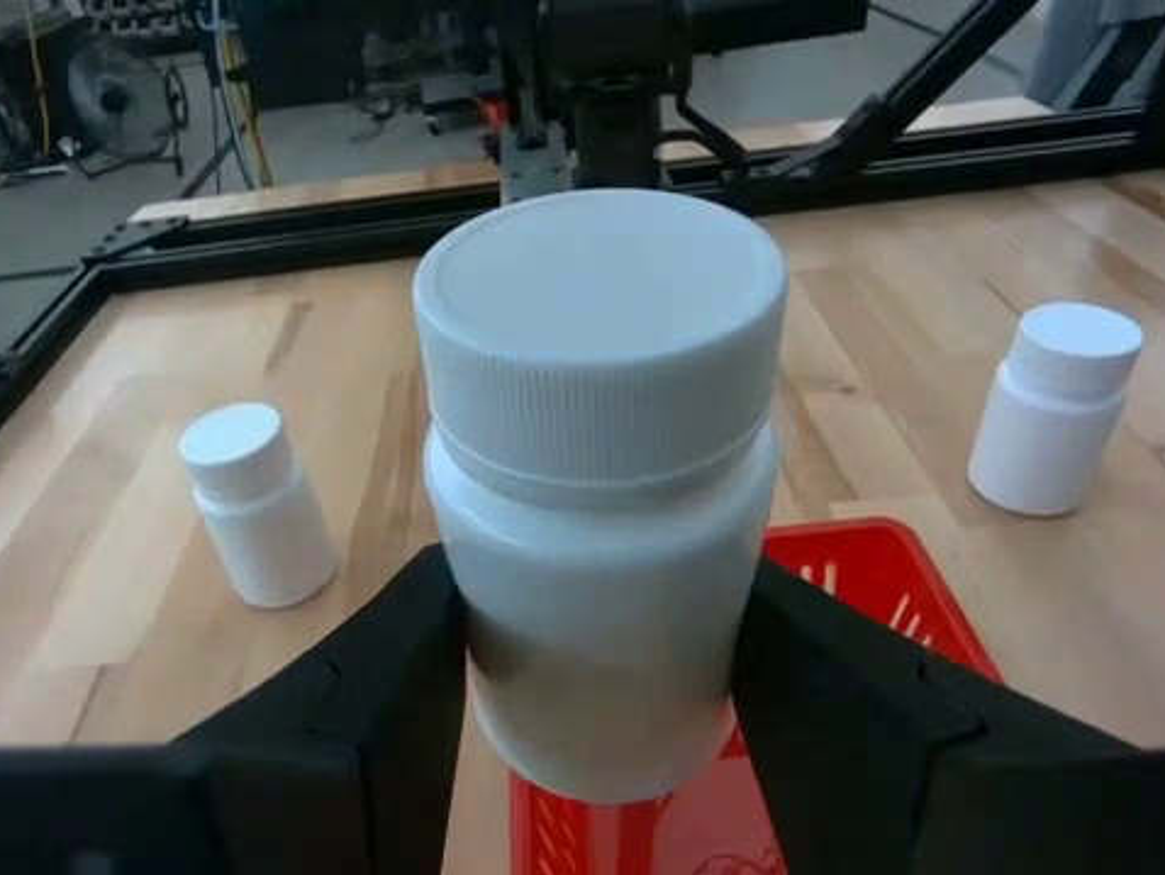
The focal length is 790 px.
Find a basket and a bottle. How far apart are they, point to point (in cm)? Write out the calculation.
Basket: pixel (693, 832), depth: about 21.3 cm
Bottle: pixel (600, 296), depth: about 6.9 cm
Difference across the image: about 12.4 cm
Depth difference = 21.3 - 6.9 = 14.4 cm
Distance = sqrt(difference across the image^2 + depth difference^2) = sqrt(12.4^2 + 14.4^2) = 19.0 cm
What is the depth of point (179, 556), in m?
0.327
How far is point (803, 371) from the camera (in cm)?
38.1
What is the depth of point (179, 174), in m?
3.344
